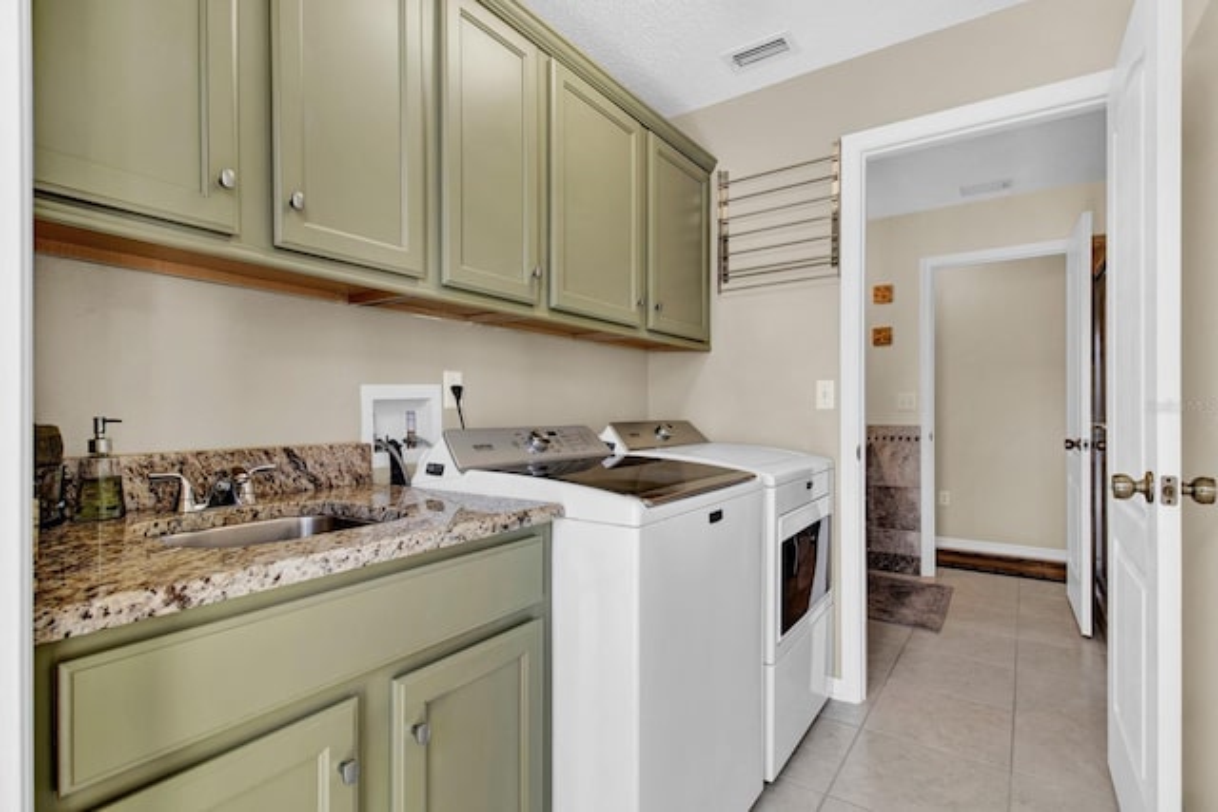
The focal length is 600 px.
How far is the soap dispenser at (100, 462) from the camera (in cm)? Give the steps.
Edge pixels: (100, 416), (99, 520)
Physical size ≈ 19.2 cm
Size in pixels = sqrt((100 - 99)^2 + (520 - 416)^2) = 104 px
Depth = focal length * physical size / size in pixels = 600 * 19.2 / 104 = 110.8 cm
